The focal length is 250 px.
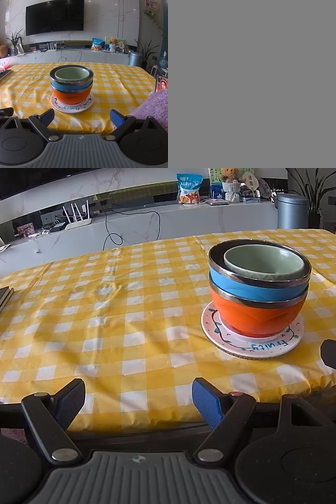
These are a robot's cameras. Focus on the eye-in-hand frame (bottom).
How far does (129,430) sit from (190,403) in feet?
0.235

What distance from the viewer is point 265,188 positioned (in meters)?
1.633

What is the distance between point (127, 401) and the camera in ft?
0.879

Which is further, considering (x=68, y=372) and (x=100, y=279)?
(x=100, y=279)

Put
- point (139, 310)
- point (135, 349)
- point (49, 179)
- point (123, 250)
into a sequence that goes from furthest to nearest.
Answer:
point (49, 179) → point (123, 250) → point (139, 310) → point (135, 349)

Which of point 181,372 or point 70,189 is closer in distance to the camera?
point 181,372

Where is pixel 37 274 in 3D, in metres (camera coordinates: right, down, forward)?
(-0.369, -0.174, 0.622)

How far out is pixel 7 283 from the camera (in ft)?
2.022

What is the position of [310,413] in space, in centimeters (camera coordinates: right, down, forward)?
(5.4, 2.9, 7.8)

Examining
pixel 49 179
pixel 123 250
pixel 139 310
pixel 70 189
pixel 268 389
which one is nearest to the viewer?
pixel 268 389

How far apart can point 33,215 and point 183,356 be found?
196.7 centimetres

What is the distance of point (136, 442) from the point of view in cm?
25.3

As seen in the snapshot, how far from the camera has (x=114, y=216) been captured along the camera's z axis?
5.161 ft

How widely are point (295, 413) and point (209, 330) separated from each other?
23.9 cm

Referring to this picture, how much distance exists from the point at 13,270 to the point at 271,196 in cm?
212.5

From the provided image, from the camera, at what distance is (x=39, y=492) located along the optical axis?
0.044m

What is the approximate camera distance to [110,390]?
0.282m

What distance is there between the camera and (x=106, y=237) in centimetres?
158.5

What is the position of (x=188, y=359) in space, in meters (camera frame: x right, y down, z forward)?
(0.026, 0.030, 0.310)

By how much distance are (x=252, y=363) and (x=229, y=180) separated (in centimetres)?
179.0

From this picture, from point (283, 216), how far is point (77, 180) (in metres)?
1.531

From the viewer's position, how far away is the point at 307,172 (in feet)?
5.101

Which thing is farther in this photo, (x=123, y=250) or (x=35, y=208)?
(x=35, y=208)
